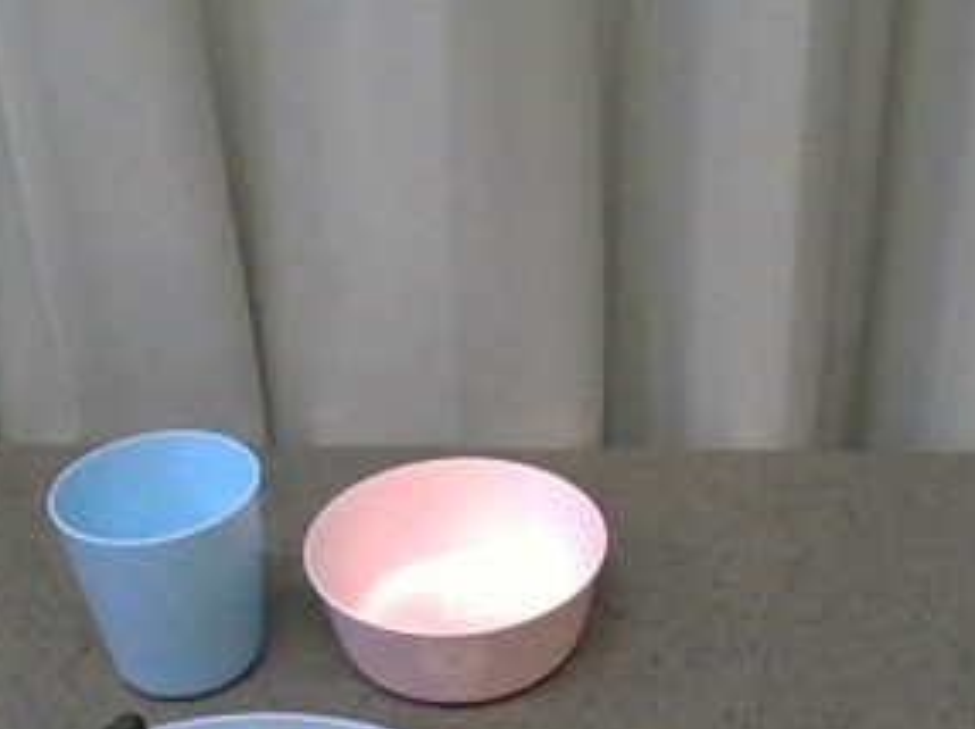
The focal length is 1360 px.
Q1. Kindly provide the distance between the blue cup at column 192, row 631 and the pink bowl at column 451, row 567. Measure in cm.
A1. About 12.3cm.

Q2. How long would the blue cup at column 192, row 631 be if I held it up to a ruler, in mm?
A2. 103mm end to end.

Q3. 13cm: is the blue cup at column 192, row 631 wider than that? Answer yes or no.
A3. no

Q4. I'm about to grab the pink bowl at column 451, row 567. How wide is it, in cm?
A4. Maybe 11.3cm.

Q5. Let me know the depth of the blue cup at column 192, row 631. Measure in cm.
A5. I'd estimate 50.8cm.

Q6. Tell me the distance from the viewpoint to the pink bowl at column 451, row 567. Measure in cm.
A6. The camera is 59.0cm from the pink bowl at column 451, row 567.

